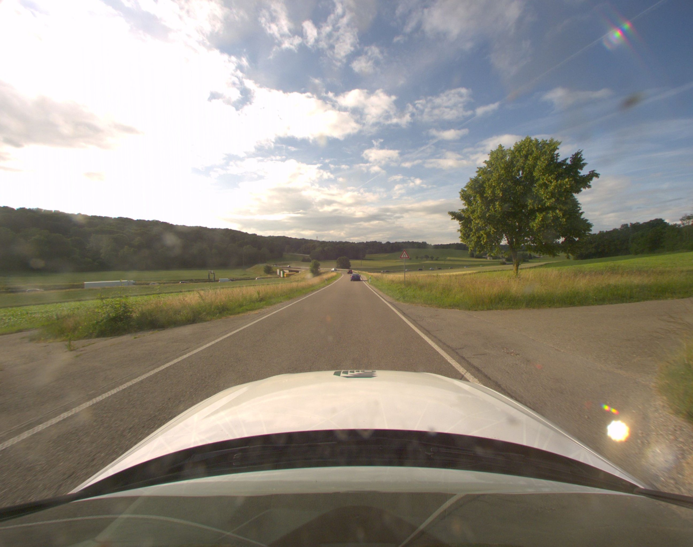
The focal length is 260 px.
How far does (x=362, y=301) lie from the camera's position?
14067 millimetres

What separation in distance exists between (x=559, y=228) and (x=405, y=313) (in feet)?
39.2

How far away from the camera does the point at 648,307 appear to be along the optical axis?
7993mm

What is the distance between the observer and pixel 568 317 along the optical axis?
7743 millimetres

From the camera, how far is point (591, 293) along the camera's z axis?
9569mm

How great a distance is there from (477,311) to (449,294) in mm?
2777

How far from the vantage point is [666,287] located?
10024 millimetres

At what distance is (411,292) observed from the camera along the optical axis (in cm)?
1753

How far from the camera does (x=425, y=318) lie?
8679mm

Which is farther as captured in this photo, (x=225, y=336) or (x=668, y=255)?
(x=668, y=255)

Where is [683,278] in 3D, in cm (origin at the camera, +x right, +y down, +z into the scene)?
(1344, 26, 1050)

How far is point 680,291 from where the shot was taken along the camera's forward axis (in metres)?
9.53

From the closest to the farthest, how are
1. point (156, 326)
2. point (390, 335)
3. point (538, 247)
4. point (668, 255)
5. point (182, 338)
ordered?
point (390, 335)
point (182, 338)
point (156, 326)
point (538, 247)
point (668, 255)

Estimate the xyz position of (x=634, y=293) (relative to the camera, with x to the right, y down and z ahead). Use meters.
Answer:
(10.46, 0.80, 9.60)

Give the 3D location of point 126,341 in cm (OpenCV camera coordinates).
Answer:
(-635, 194, 732)

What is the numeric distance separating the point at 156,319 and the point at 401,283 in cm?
1891

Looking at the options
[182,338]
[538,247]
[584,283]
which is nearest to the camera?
[182,338]

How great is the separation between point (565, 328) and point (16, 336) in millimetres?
21648

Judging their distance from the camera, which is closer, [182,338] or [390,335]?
[390,335]

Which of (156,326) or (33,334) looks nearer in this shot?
(156,326)

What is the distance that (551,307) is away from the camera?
30.4 feet

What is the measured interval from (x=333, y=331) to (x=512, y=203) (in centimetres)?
1576

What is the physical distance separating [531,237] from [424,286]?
31.4ft
